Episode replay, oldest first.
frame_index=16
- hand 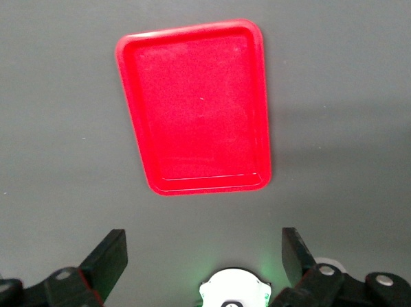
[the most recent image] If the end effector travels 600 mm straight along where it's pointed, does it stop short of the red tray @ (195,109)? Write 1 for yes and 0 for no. 0
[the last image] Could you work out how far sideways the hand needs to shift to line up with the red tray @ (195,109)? 43 mm to the left
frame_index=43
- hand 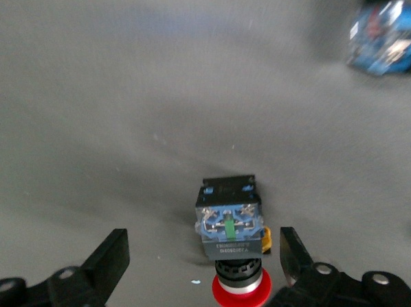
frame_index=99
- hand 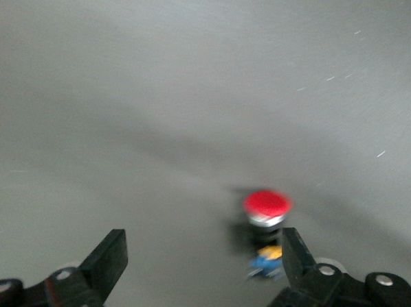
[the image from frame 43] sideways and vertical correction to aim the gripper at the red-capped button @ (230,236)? 15 mm to the right and 18 mm up
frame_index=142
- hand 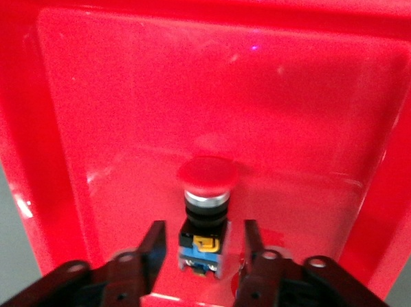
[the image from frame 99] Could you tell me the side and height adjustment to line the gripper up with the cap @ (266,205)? 49 mm to the right and 3 mm up
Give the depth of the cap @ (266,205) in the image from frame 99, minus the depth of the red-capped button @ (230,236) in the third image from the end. 95 mm
